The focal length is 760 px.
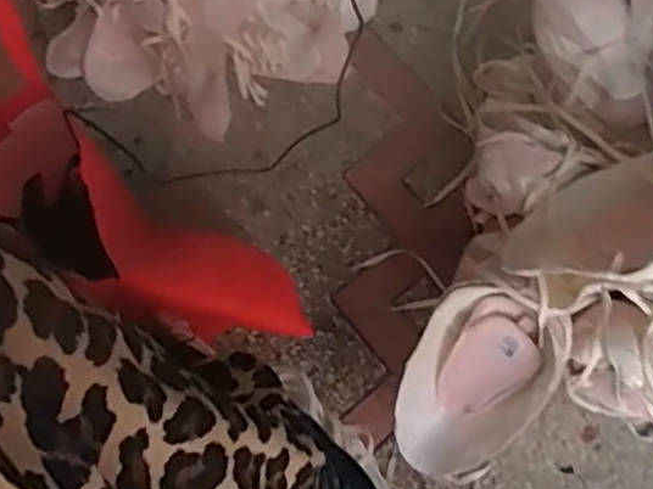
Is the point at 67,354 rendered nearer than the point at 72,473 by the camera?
No

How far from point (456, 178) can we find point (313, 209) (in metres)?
0.212

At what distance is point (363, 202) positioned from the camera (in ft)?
3.522

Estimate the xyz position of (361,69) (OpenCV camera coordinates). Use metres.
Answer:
(0.055, -0.266, 1.127)

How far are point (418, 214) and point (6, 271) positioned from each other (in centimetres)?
86.5

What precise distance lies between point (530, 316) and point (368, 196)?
304mm

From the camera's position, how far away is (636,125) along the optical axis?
2.864 feet

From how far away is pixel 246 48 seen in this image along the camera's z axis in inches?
40.11

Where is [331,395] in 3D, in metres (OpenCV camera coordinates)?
(0.011, 0.191, 1.013)

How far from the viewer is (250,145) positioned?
110.1cm

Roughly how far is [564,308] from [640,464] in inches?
12.17

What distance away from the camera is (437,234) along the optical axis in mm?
1069

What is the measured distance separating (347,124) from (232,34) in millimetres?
213

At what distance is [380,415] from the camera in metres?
0.997

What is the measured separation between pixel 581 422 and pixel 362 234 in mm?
380

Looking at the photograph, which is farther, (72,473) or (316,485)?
(316,485)

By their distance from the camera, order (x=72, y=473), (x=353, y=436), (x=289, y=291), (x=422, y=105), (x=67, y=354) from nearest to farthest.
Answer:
1. (x=72, y=473)
2. (x=67, y=354)
3. (x=353, y=436)
4. (x=289, y=291)
5. (x=422, y=105)

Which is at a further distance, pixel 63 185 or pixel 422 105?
pixel 422 105

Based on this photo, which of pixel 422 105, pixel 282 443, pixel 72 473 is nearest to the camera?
pixel 72 473

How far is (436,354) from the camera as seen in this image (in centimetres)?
88.5

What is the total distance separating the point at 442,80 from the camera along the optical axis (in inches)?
44.79

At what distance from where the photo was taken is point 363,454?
2.131ft

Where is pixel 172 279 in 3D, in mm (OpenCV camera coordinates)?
(-144, 30, 746)
